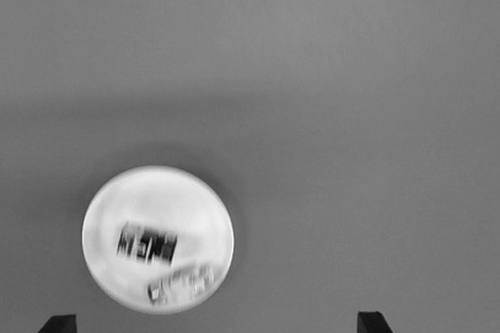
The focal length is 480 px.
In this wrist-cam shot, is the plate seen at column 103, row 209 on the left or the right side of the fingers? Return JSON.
{"answer": "left"}
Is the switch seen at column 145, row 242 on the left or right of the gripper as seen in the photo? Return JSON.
{"answer": "left"}
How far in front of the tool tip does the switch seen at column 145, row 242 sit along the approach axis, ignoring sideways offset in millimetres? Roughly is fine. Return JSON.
{"answer_mm": 392}
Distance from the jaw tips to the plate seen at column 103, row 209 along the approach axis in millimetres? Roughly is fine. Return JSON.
{"answer_mm": 414}
